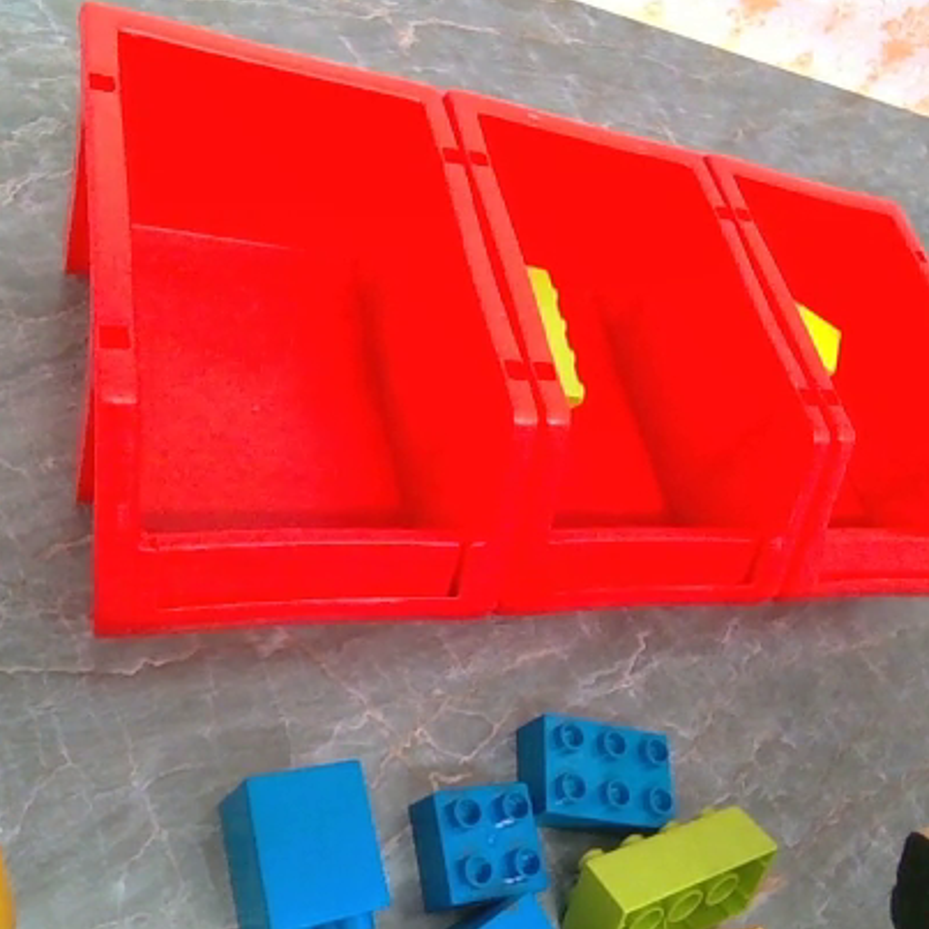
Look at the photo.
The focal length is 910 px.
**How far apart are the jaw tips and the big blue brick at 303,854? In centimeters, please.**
About 14.6 cm

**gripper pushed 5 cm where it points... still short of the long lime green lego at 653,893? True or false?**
True

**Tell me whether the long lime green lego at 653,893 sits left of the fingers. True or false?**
False

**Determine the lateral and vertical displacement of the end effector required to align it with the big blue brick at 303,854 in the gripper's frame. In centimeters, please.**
Left by 3.6 cm / down by 9.8 cm

